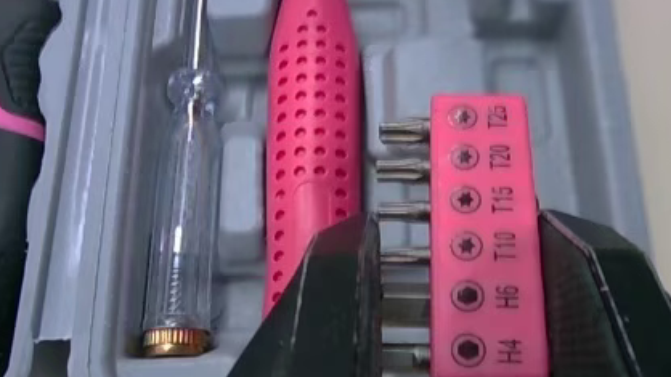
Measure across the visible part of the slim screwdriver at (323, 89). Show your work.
Real size ≈ 2.0 cm
Edges: (269, 89), (360, 90)
Apparent size = sqrt((360 - 269)^2 + (90 - 89)^2) = 91 px
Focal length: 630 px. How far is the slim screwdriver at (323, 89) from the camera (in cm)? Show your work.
Distance = focal length * real size / apparent size = 630 * 2.0 / 91 = 13.8 cm
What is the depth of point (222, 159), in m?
0.143
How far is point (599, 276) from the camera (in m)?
0.071
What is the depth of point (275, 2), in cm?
15.1
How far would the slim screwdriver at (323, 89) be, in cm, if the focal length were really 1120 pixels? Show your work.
Distance = focal length * real size / apparent size = 1120 * 2.0 / 91 = 24.6 cm
